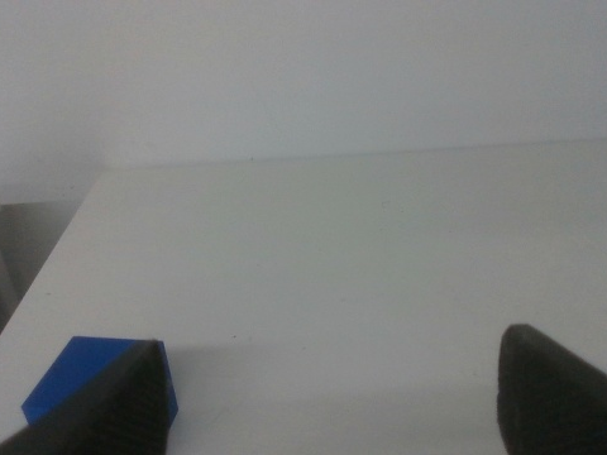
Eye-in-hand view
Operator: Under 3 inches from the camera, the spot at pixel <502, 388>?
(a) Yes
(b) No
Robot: b
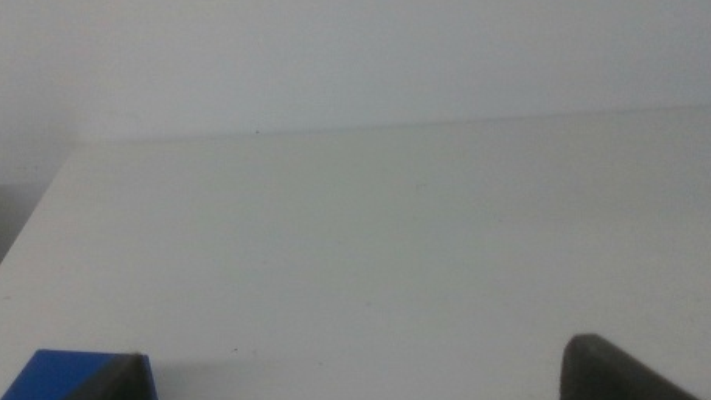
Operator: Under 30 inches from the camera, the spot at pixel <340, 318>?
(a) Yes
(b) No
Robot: a
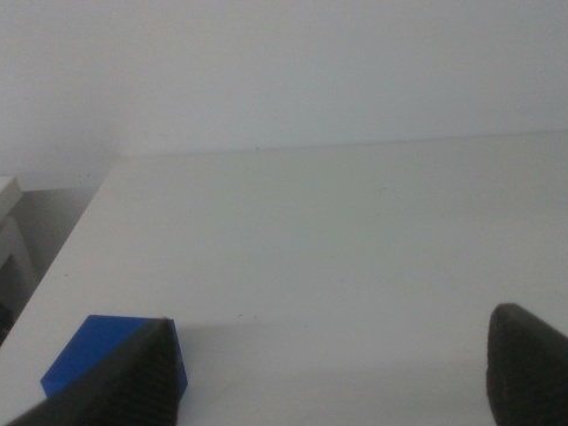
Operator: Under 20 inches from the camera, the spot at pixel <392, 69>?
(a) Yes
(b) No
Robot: b
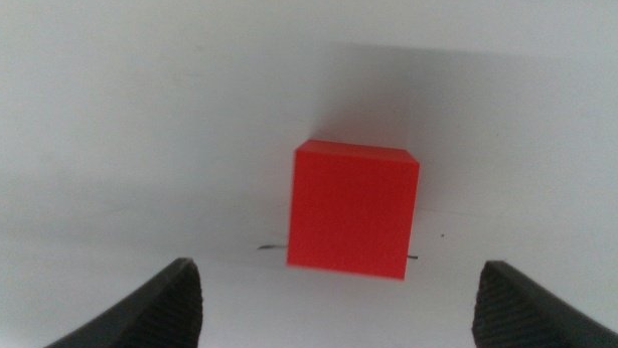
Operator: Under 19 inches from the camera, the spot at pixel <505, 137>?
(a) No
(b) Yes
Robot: b
